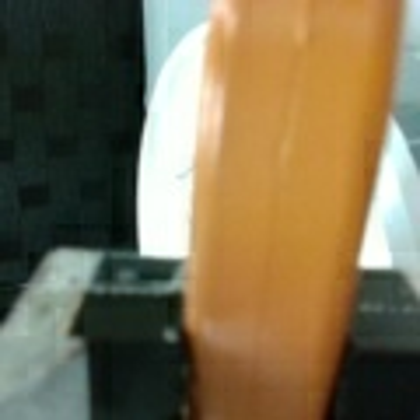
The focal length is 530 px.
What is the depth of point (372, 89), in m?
0.042
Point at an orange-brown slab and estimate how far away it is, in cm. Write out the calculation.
Pixel: (288, 218)
Edges: (195, 199), (362, 216)
Apparent size = √((362 - 195)² + (216 - 199)²) = 168 px
Real size ≈ 1.5 cm
Depth = focal length × real size / apparent size = 530 × 1.5 / 168 = 4.7 cm
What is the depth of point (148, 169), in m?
0.376
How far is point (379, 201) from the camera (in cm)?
17.2
